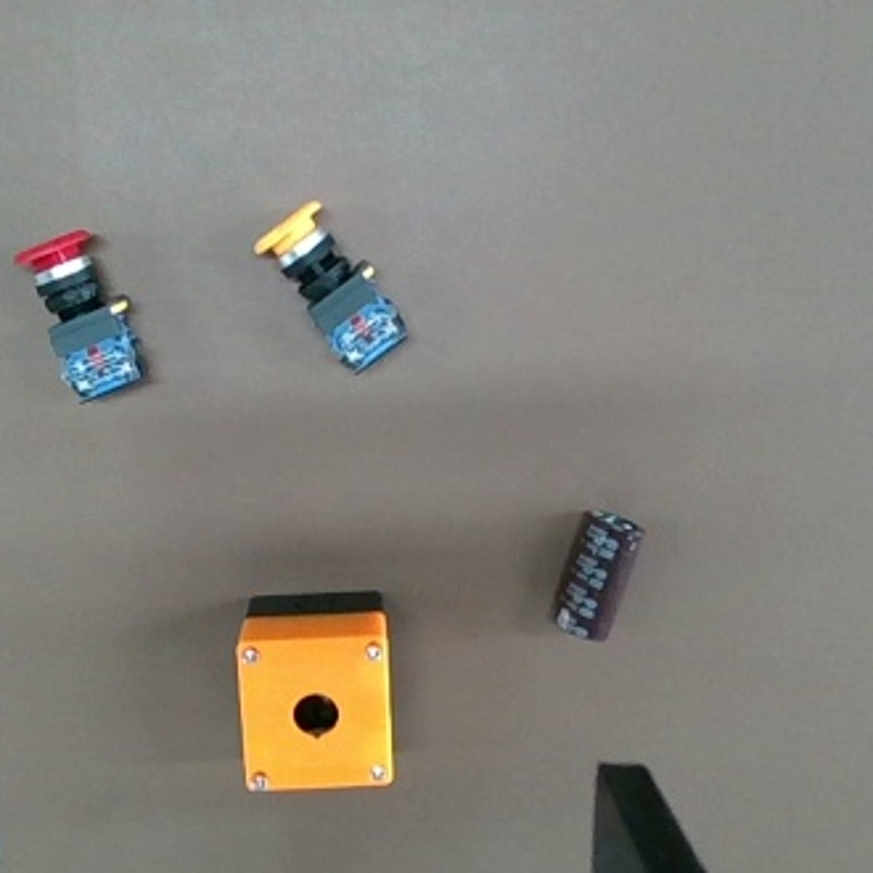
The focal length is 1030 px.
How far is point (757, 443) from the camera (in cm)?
53.7
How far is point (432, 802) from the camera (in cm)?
57.1
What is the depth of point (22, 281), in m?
0.51
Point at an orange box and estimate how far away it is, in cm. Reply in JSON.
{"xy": [308, 649], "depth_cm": 48.9}
